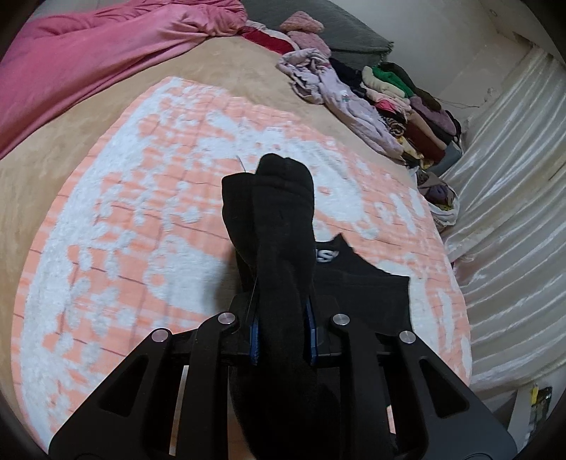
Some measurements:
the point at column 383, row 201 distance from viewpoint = 52.2cm.
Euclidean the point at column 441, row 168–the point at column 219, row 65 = 193.1cm.
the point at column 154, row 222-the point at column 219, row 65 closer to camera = The point at column 154, row 222.
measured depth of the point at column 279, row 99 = 57.6cm.
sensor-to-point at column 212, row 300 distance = 20.3cm.
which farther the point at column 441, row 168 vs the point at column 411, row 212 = The point at column 441, row 168.
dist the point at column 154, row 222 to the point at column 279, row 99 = 53.9cm.
